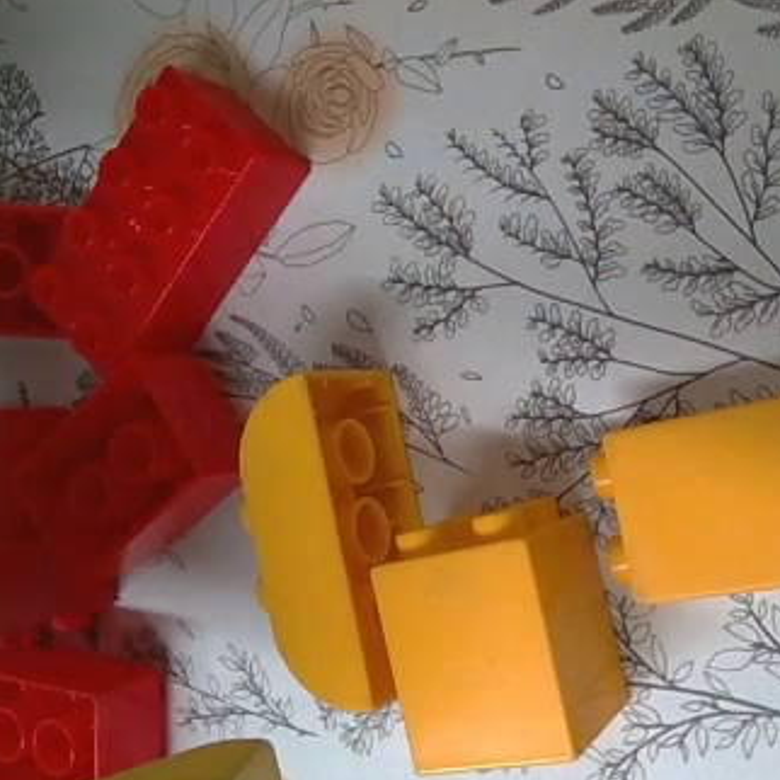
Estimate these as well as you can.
Does a push to the left in the image carry the small red lego seen at (44, 720) away from or toward the square orange block seen at (497, 618)?
away from
To decrease the gap between the small red lego seen at (44, 720) and the square orange block seen at (497, 618) by moving only the small red lego seen at (44, 720), do I sweep it left or right in the image?
right
